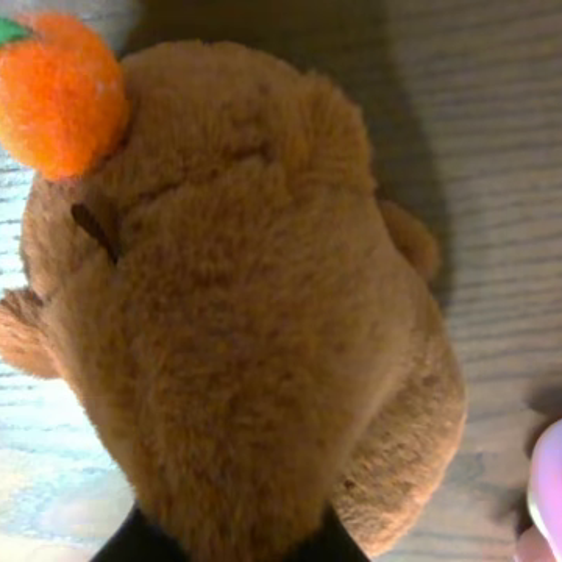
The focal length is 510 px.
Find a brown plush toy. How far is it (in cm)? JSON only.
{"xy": [227, 313], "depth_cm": 7.4}
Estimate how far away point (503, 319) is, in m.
0.144
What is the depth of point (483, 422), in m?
0.167
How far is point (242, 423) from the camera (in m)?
0.070
